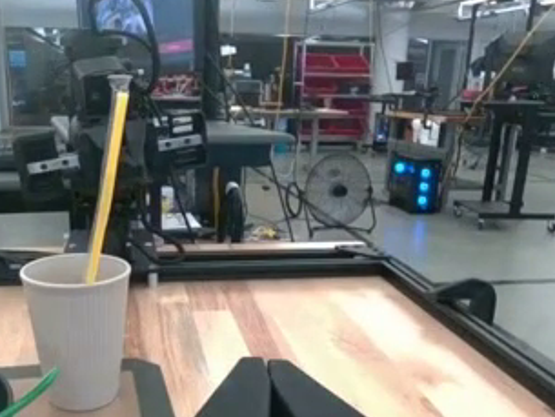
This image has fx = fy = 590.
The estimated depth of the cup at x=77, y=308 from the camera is 41.8 cm.
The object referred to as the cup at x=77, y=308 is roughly 12.3 cm long.
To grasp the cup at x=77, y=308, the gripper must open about 6.6 cm.
